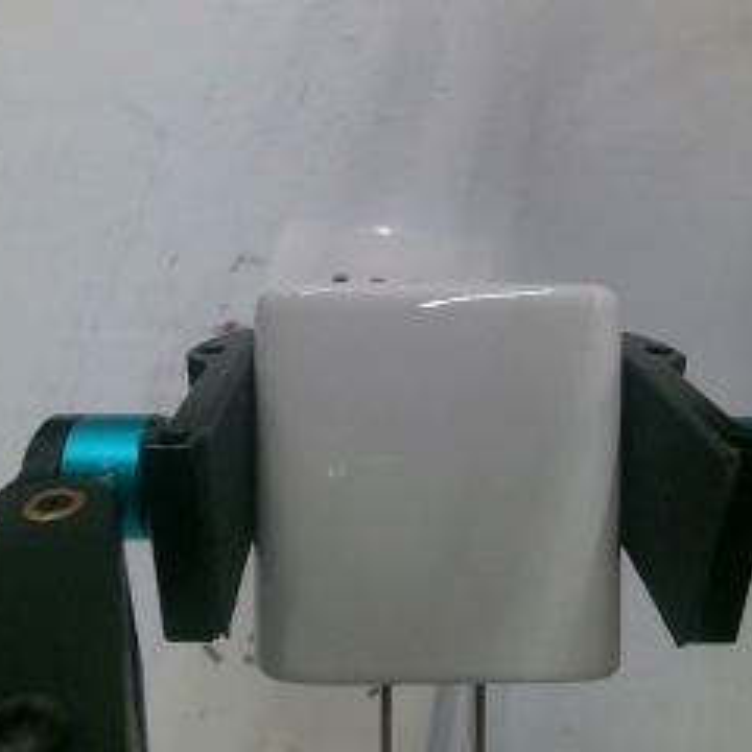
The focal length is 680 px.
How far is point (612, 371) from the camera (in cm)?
9.0
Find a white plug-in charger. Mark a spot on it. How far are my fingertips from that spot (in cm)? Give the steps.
Where the fingertips would meet: at (424, 421), depth: about 11.4 cm
White plug-in charger: at (433, 477), depth: about 8.8 cm
Ahead = object depth - fingertip depth = 8.8 - 11.4 = -2.6 cm
Right of the fingertips: about -0.1 cm
Down from the fingertips: about 0.6 cm
Straight-line distance = sqrt(ahead^2 + right^2 + down^2) = sqrt((-2.6)^2 + (-0.1)^2 + 0.6^2) = 2.7 cm
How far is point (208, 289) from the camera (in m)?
0.30
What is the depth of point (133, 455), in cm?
8.5
